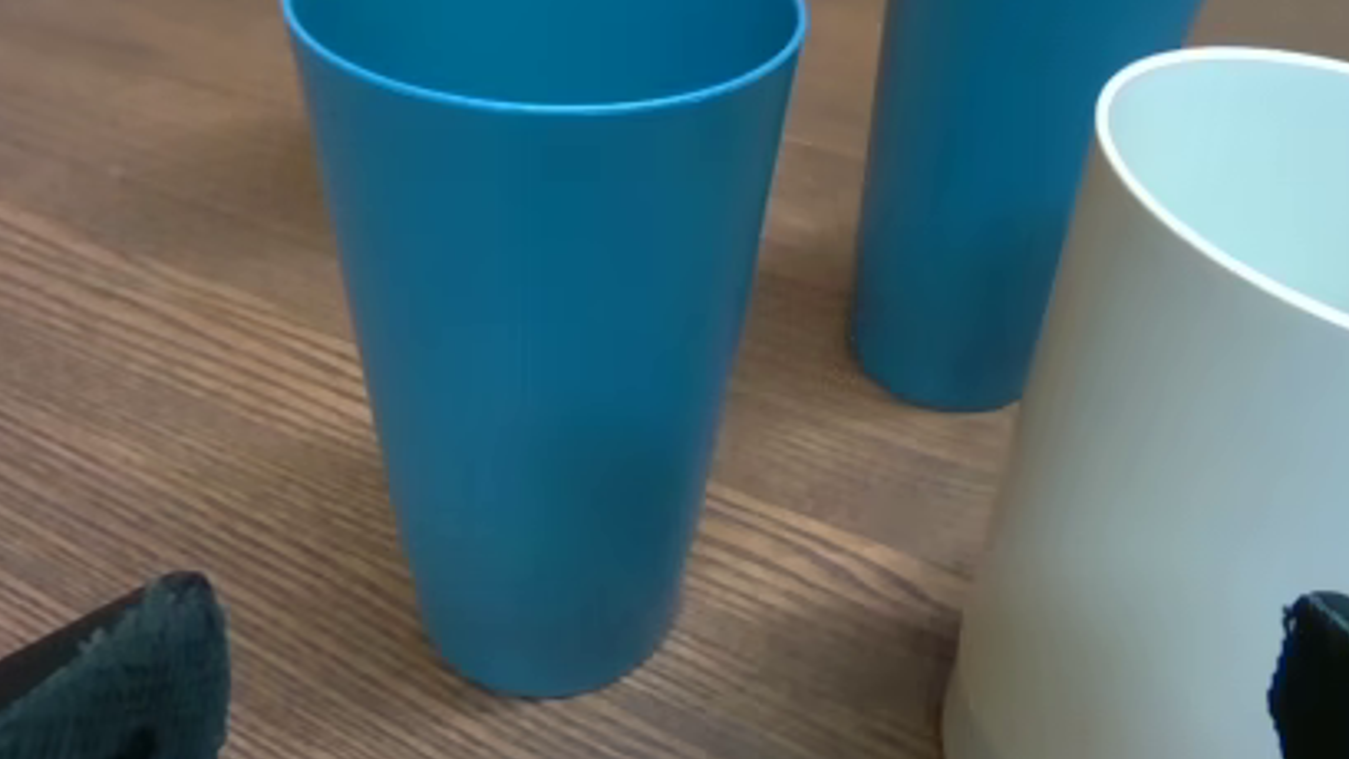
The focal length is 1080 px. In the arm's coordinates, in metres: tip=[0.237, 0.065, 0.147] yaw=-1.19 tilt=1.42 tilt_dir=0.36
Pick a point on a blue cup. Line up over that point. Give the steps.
Blue cup: pixel (549, 44)
Where the gripper would land: below the picture
Gap right in the picture ≈ -0.045 m
Gap up in the picture ≈ 0.160 m
Picture right, in the arm's axes = (cos(yaw), sin(yaw)) = (cos(-1.19), sin(-1.19)) = (0.372, -0.928)
Picture up, in the arm's axes = (-sin(yaw), cos(yaw)) = (0.928, 0.372)
Move = gap right × picture right + gap up × picture up = -0.045 × (0.372, -0.928) + 0.160 × (0.928, 0.372) = (0.132, 0.101) m
Target = tip + move = (0.237, 0.065) + (0.132, 0.101) = (0.369, 0.166) m
Length of the move = √(0.132² + 0.101²) = 0.166 m
Already lined up (within 0.02 m)? 0.166 ≥ 0.02, so no
